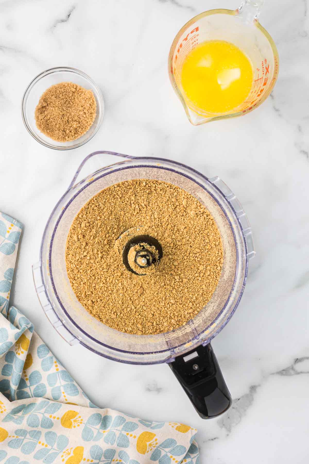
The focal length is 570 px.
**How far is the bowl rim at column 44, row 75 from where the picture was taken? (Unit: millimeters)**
Maybe 611mm.

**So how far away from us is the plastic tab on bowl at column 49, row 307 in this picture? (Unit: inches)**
The camera is 23.4in from the plastic tab on bowl at column 49, row 307.

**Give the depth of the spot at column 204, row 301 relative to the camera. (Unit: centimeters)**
About 55.4cm from the camera.

